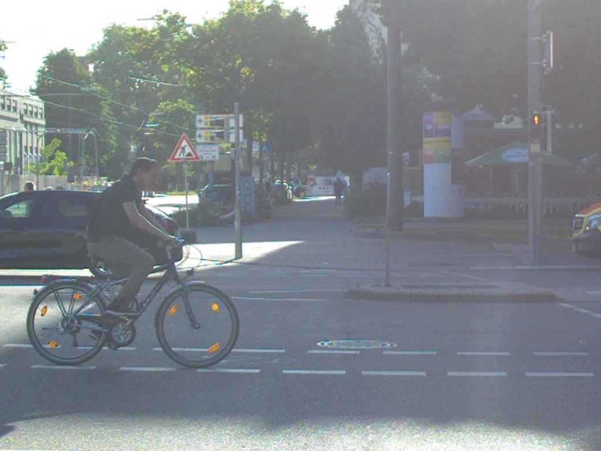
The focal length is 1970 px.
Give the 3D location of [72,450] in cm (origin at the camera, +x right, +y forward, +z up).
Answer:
(-134, 1171, -132)

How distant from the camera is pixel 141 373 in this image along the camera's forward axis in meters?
16.3

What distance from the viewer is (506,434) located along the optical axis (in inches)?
498

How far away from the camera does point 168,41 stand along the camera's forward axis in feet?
258

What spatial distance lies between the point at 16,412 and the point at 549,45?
28.2 m

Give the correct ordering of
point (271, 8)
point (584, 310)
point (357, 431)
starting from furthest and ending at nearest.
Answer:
point (271, 8)
point (584, 310)
point (357, 431)

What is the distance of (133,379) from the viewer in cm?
1582

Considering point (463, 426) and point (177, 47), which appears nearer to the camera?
point (463, 426)

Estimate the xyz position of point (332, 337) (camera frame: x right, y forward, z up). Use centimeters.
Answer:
(32, 1977, -111)

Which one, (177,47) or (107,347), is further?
(177,47)

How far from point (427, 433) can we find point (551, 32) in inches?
1127

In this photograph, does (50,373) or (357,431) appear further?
(50,373)

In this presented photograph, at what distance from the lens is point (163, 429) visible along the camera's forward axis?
501 inches

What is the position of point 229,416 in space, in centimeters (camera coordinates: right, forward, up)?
(-48, 1346, -129)

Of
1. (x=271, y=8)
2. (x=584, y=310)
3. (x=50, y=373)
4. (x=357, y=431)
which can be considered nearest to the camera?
(x=357, y=431)

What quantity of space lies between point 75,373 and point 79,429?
355 cm

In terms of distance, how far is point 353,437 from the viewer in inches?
492

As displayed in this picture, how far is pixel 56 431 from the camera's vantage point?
41.2 ft

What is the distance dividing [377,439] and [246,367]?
15.3 feet

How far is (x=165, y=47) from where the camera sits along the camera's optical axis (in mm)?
79218

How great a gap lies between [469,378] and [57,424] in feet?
14.8

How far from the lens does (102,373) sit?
16.3 meters

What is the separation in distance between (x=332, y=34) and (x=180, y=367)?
63586 mm
